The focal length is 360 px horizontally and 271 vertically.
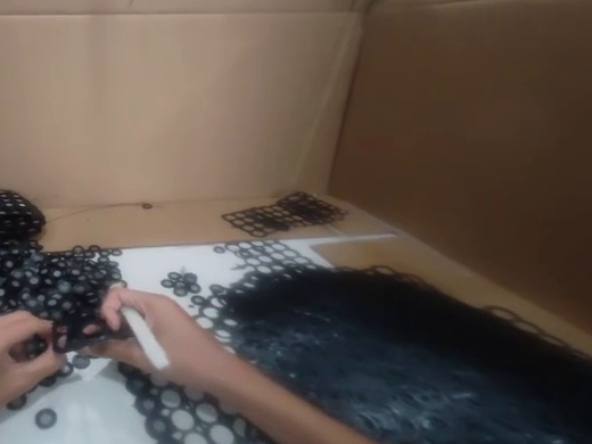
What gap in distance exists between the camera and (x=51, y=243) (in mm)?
515

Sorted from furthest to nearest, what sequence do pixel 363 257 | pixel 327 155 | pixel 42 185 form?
pixel 327 155, pixel 363 257, pixel 42 185

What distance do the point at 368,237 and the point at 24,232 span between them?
1.971 ft

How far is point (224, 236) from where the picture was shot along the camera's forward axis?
2.220ft

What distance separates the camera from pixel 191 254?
1.968ft

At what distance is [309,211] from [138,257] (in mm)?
390

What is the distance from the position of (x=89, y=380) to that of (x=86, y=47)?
590 millimetres

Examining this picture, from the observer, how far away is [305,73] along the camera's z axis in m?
0.690

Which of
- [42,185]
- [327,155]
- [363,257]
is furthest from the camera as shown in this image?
[327,155]

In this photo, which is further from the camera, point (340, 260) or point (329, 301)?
point (340, 260)

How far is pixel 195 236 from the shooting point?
0.661 m

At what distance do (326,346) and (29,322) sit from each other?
1.021 ft

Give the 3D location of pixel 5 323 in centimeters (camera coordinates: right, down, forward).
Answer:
(-23.4, 13.0, 26.5)

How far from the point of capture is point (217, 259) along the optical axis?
0.612 metres

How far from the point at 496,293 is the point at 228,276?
36.0 centimetres

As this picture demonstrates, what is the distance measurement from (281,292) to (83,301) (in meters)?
0.266

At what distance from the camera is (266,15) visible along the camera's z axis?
58.3 cm

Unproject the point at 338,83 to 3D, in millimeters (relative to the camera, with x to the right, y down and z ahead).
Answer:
(77, -325, 735)

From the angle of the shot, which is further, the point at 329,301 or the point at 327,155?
the point at 327,155

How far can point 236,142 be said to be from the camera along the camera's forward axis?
730 mm

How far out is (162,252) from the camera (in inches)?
23.04

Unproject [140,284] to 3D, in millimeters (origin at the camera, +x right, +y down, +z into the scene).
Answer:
(-196, 124, 499)
